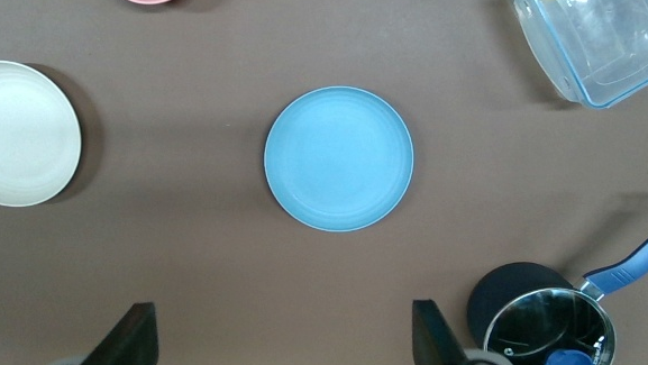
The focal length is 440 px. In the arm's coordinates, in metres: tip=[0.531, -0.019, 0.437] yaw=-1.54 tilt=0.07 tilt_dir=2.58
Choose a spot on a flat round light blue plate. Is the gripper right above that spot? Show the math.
Flat round light blue plate: pixel (337, 160)
Spot straight below the gripper: (316, 136)
Error right in the picture ≈ 0.029 m
Error up in the picture ≈ -0.033 m
Picture right, in the arm's axes = (cos(yaw), sin(yaw)) = (cos(-1.54), sin(-1.54)) = (0.031, -1.000)
Picture up, in the arm's axes = (-sin(yaw), cos(yaw)) = (1.000, 0.031)
Move = error right · picture right + error up · picture up = 0.029 · (0.031, -1.000) + (-0.033) · (1.000, 0.031) = (-0.032, -0.030) m
Target = tip + move = (0.531, -0.019) + (-0.032, -0.030) = (0.499, -0.049) m
Distance to move = √((-0.032)² + (-0.030)²) = 0.044 m
Lined up (within 0.02 m)? 0.044 ≥ 0.02, so no
